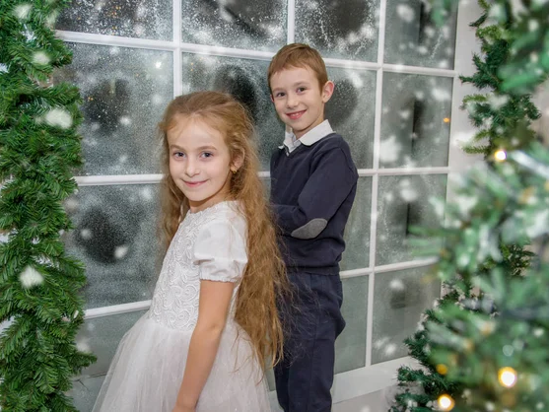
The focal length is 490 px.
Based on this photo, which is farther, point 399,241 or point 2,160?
point 399,241

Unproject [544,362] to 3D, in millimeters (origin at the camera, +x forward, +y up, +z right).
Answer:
(473, -152, 262)

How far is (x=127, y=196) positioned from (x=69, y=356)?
1.60 ft

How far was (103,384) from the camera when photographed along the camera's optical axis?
50.4 inches

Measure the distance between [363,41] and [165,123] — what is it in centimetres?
98

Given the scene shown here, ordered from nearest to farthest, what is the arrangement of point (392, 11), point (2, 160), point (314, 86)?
point (2, 160), point (314, 86), point (392, 11)

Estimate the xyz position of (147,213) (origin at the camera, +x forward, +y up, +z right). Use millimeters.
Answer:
(1509, -23, -394)

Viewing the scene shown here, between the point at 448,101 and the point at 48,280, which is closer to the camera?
the point at 48,280

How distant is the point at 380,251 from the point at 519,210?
1.54 meters

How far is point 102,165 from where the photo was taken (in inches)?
56.0

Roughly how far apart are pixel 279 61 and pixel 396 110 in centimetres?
71

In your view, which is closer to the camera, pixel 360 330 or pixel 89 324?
pixel 89 324

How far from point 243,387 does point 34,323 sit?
0.52 metres

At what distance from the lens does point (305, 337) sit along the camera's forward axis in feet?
4.70

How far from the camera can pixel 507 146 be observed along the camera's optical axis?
56cm

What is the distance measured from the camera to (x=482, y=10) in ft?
6.58

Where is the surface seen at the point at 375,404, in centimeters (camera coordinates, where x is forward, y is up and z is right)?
(197, -81, 41)

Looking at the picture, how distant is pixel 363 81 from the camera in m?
1.86

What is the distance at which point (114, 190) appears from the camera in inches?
57.3

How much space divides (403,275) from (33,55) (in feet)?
5.30

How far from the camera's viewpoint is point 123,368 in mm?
1184

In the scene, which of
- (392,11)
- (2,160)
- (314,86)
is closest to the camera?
(2,160)

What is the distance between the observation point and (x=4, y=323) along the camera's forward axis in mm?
1282
